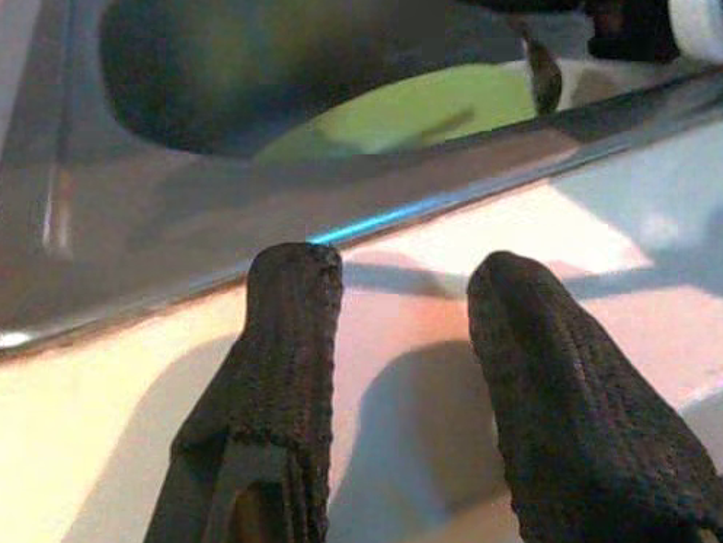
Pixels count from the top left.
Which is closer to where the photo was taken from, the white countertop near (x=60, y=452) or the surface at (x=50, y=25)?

white countertop near (x=60, y=452)

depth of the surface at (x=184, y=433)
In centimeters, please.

6.6

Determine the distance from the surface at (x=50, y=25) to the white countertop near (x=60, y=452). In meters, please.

0.285

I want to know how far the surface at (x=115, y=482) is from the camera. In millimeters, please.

101

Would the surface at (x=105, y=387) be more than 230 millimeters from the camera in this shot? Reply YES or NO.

NO

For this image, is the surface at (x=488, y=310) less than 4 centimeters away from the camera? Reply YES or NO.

NO

